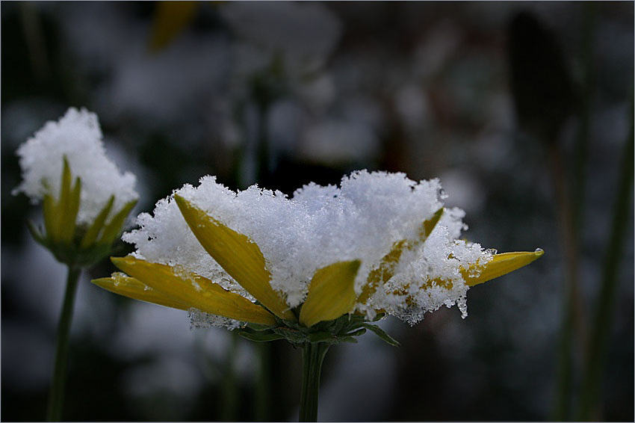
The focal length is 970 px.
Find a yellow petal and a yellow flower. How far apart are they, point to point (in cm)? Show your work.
Yellow petal: at (193, 290), depth ≈ 15.3 cm
Yellow flower: at (268, 306), depth ≈ 15.5 cm
Gap across the image ≈ 1.2 cm
Depth gap = 15.5 − 15.3 = 0.2 cm
Total distance = √(gap across the image² + depth gap²) = √(1.2² + 0.2²) = 1.2 cm
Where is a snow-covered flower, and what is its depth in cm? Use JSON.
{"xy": [306, 256], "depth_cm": 15.3}
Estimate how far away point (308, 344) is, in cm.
15.7
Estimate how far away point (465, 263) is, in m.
0.16
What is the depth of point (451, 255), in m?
0.16
